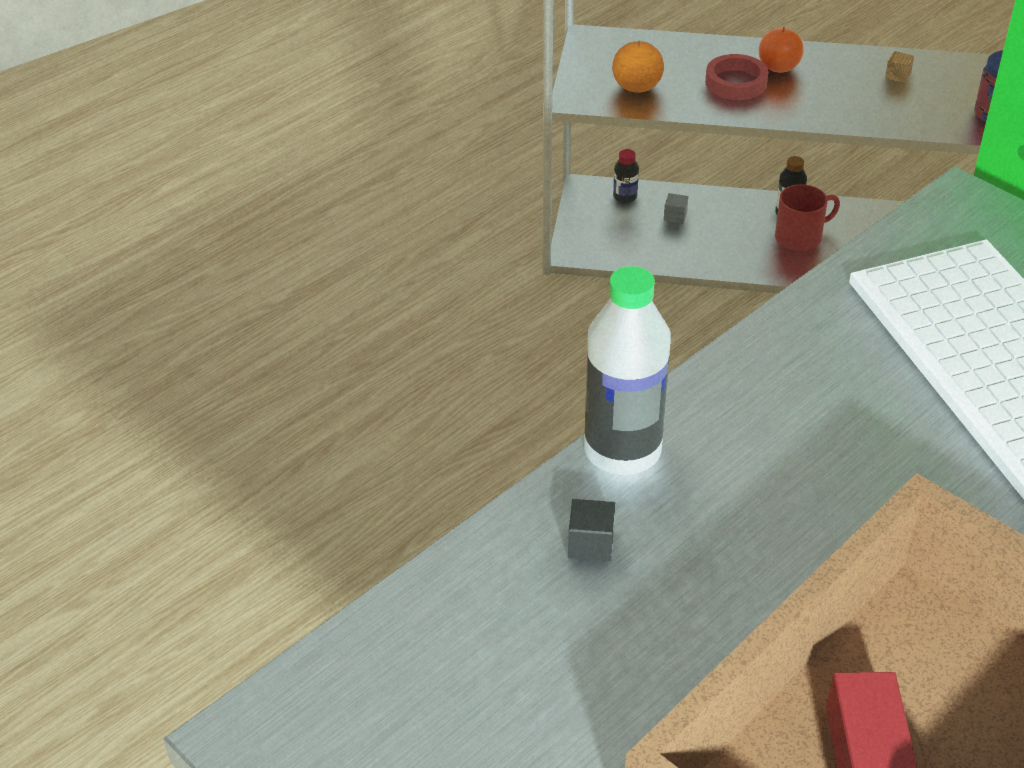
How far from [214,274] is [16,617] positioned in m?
0.776

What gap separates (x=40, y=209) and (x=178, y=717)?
1.197 meters

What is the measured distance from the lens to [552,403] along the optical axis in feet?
8.192

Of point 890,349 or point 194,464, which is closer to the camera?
point 890,349

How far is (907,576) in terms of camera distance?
3.516ft

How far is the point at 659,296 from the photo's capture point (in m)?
2.686

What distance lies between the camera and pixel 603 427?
1121 millimetres

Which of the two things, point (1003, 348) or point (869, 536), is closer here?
point (869, 536)

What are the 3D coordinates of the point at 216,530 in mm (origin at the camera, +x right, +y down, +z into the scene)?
(-438, 217, 2308)

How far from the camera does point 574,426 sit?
245.9 cm

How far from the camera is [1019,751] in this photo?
97.0cm

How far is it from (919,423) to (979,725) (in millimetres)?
273

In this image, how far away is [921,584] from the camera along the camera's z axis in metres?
1.066

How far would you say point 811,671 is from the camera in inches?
39.96

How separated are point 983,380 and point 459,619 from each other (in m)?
0.451

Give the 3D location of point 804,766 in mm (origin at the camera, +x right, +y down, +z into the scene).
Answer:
(181, 237, 963)
